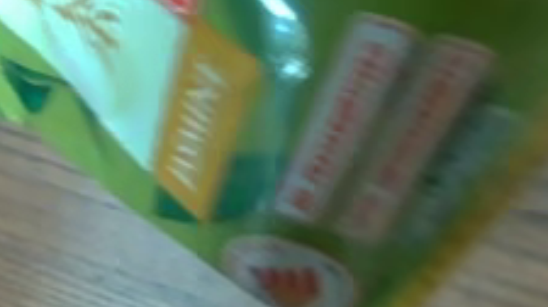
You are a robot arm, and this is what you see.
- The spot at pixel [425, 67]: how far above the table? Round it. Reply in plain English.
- Measured up from the table, the spot at pixel [425, 67] is at 4 cm.
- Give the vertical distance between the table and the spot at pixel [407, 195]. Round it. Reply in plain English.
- Relative to the table, the height of the spot at pixel [407, 195] is 5 cm.
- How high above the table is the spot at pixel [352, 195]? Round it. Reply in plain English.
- The spot at pixel [352, 195] is 4 cm above the table.
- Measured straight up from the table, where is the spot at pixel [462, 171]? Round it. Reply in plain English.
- Measured up from the table, the spot at pixel [462, 171] is at 4 cm.
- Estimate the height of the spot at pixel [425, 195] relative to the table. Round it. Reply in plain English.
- Measured up from the table, the spot at pixel [425, 195] is at 5 cm.
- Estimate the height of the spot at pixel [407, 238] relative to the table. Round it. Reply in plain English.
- Relative to the table, the height of the spot at pixel [407, 238] is 5 cm.
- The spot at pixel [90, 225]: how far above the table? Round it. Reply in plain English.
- Measured up from the table, the spot at pixel [90, 225] is at 0 cm.
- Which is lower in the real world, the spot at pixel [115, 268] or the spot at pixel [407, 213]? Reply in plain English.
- Of the spot at pixel [115, 268] and the spot at pixel [407, 213], the spot at pixel [115, 268] is lower.
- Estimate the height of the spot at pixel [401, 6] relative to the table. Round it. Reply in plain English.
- The spot at pixel [401, 6] is 4 cm above the table.
